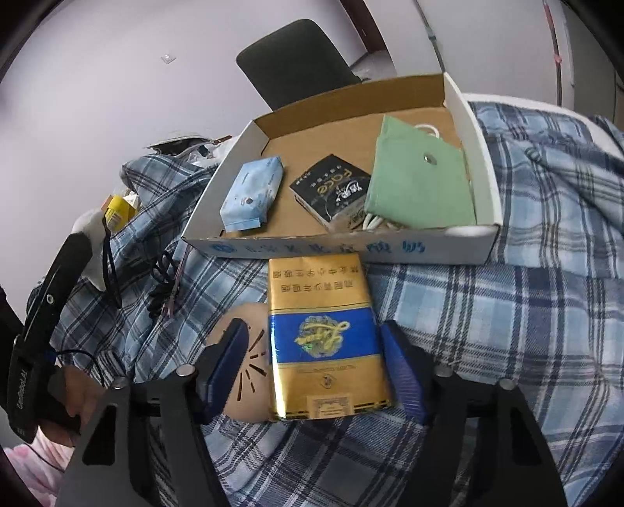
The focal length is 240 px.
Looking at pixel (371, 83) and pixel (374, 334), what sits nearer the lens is pixel (374, 334).
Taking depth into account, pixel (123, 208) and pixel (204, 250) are 21 centimeters apart.
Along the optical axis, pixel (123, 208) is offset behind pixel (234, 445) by 16 centimeters.
